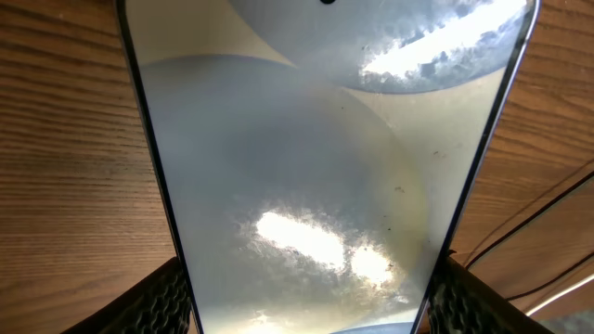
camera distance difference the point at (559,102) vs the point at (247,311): 102mm
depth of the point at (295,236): 79mm
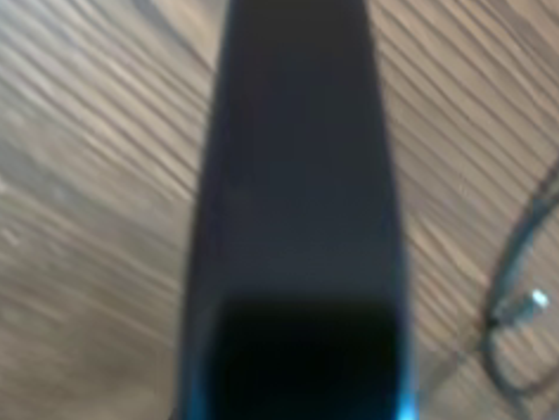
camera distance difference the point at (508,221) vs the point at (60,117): 198mm
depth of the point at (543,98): 404mm
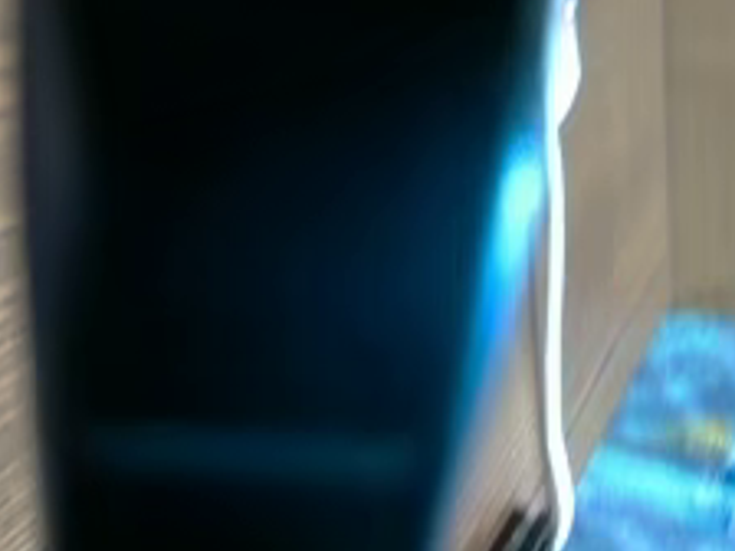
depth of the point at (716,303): 976mm
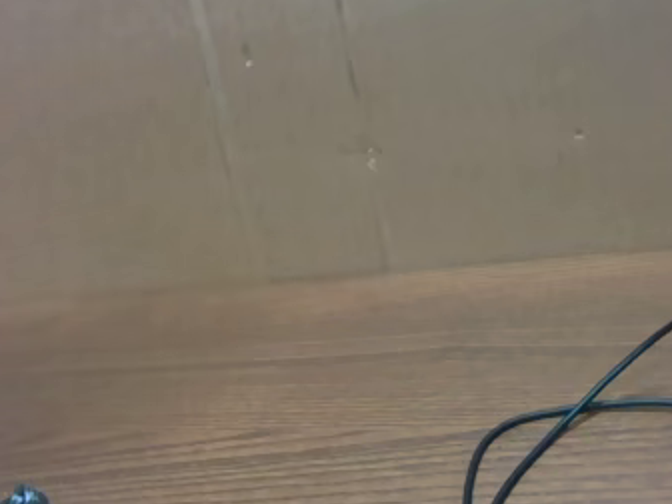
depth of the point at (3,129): 740mm
